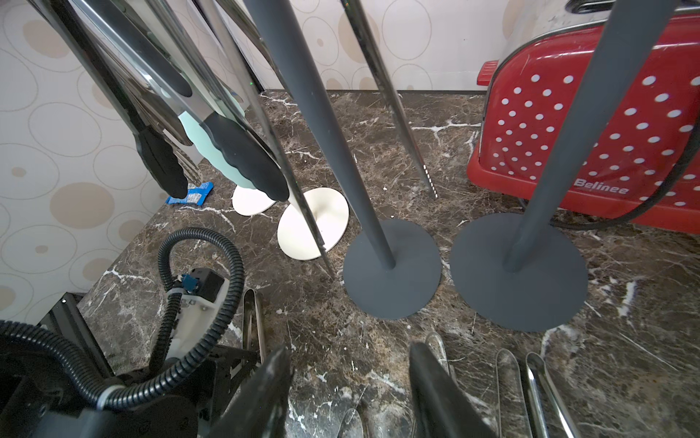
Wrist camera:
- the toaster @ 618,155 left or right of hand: right
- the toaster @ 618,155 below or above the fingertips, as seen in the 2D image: above
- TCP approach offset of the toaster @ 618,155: 0.170 meters
